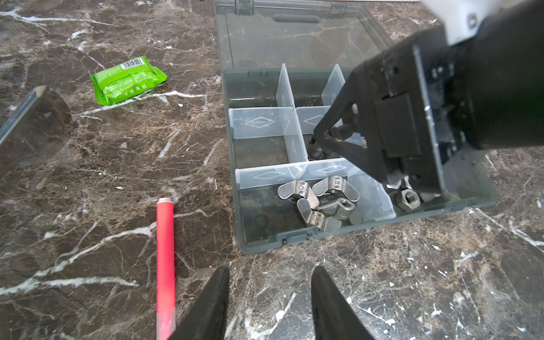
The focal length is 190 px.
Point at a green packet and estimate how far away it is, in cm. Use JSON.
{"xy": [126, 79], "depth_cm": 24.1}
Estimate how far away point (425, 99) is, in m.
0.077
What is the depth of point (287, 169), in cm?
19.2
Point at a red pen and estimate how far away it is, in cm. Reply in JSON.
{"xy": [165, 265], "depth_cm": 18.2}
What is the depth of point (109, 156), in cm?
22.4
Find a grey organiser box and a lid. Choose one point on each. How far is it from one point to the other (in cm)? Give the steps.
Grey organiser box: at (294, 238), depth ≈ 17.3 cm
Lid: at (294, 38), depth ≈ 34.4 cm
Difference in the image plane ≈ 27.8 cm
Depth difference = 34.4 - 17.3 = 17.1 cm
Straight-line distance = √(difference in the image plane² + depth difference²) = √(27.8² + 17.1²) = 32.6 cm
